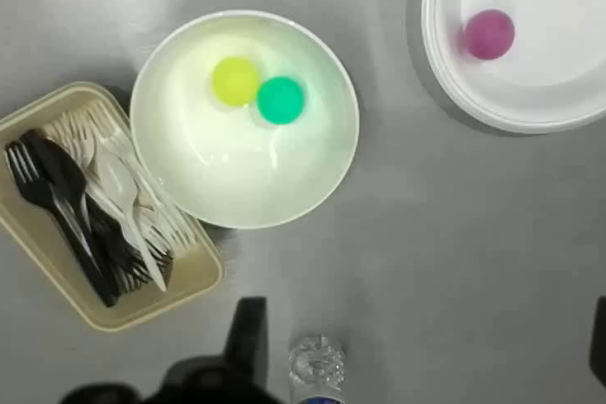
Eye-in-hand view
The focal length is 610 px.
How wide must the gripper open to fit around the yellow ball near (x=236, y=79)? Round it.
Approximately 4 cm.
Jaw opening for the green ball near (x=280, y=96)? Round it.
Probably around 4 cm.
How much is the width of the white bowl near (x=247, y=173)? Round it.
About 17 cm.
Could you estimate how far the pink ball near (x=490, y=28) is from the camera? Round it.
Somewhere near 48 cm.
